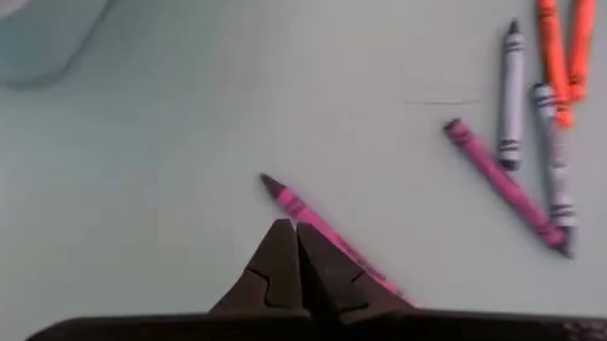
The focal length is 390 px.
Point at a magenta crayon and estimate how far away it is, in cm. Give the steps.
Position in the image: (457, 131)
Edges: (449, 121), (570, 256)
Size in the image = √((570 - 449)² + (256 - 121)²) = 181 px
Physical size ≈ 8.7 cm
Distance from the camera = focal length · physical size / size in the image = 390 · 8.7 / 181 = 18.7 cm
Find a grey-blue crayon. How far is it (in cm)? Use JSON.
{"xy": [510, 155], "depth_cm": 19.3}
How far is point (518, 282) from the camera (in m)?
0.18
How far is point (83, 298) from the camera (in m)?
0.15
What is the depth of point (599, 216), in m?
0.20
